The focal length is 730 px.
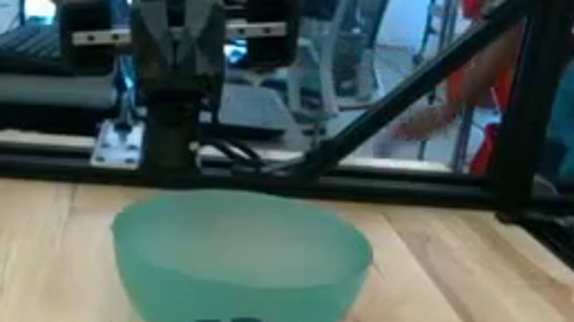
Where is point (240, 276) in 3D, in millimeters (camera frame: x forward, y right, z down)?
(548, -37, 88)

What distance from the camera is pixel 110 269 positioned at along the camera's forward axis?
21.77 inches

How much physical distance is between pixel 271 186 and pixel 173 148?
4.45 inches

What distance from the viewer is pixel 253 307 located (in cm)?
40.8

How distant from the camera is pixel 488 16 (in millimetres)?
765

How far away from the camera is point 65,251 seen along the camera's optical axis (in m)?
0.573

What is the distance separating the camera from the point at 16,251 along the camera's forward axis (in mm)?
560

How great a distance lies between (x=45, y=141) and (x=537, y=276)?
0.549 metres

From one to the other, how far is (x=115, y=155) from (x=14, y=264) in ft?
0.863

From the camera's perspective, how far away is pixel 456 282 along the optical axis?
622 mm

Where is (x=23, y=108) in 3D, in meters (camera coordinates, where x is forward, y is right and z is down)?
(1.036, -0.391, -0.079)

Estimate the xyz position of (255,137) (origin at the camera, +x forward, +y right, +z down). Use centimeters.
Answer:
(121.2, -5.6, -3.7)

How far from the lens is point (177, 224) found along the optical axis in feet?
1.753

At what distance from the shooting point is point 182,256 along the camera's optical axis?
1.742 ft

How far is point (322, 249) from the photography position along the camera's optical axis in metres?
0.533

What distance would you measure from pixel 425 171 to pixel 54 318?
1.728 ft
